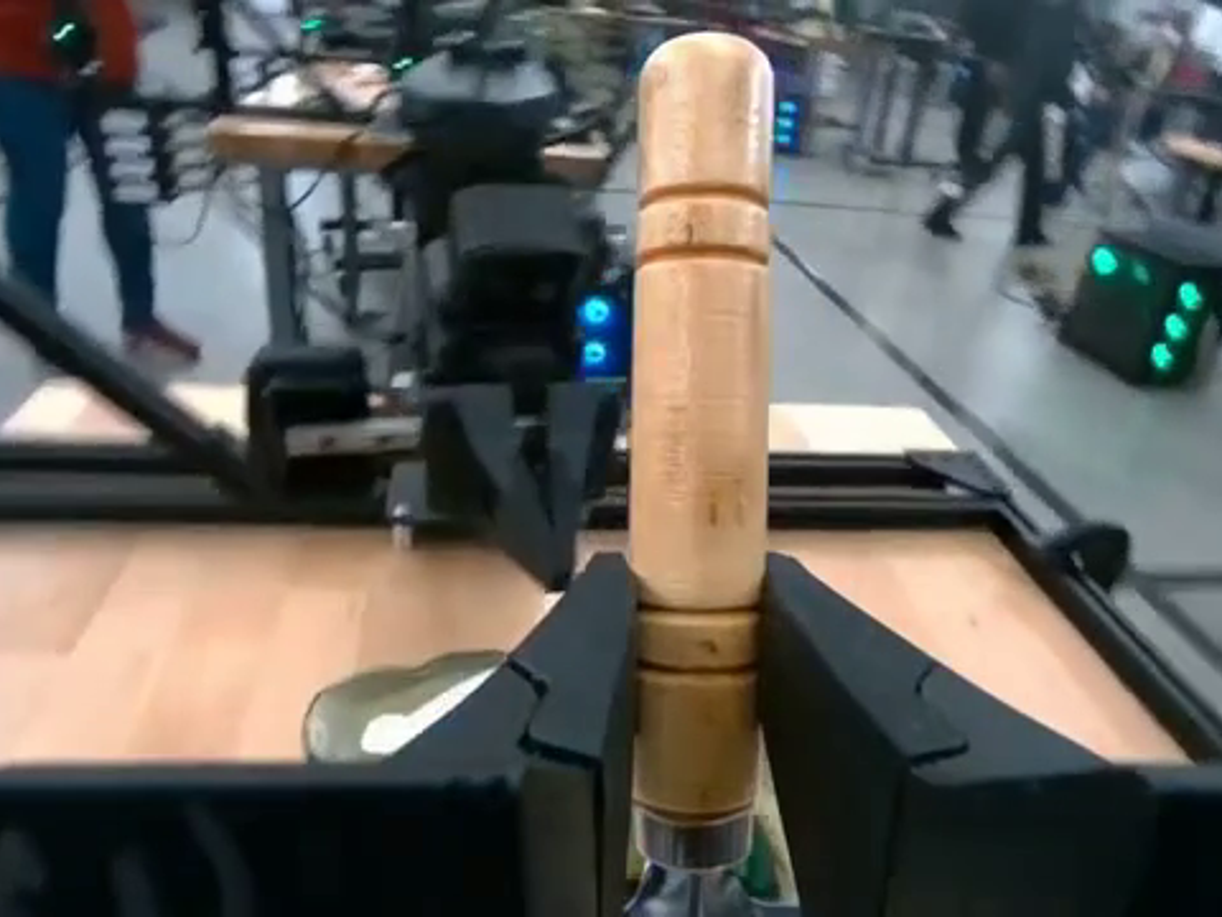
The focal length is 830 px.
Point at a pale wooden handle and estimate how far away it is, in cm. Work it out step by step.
Position in the image: (703, 304)
Edges: (631, 474), (768, 476)
Size in pixels = √((768 - 631)² + (476 - 474)²) = 137 px
Actual size ≈ 1.6 cm
Distance = focal length × actual size / size in pixels = 830 × 1.6 / 137 = 9.7 cm
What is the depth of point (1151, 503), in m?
2.416
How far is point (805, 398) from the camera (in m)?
2.759
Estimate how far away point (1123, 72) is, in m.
4.269
